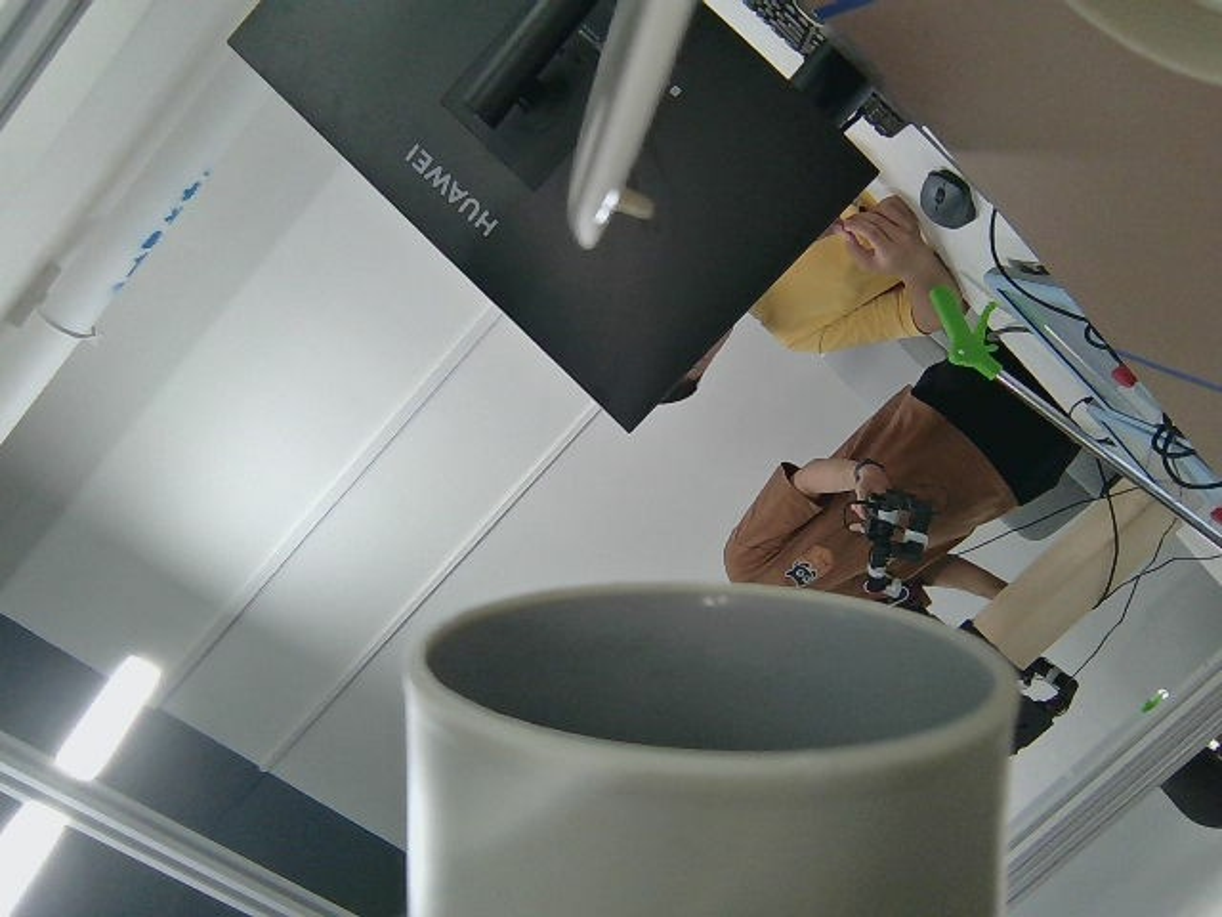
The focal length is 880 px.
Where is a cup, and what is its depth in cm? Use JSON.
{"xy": [631, 749], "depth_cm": 8.7}
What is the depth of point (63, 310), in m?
1.987
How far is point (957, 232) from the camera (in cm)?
123.3
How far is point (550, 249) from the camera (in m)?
0.791
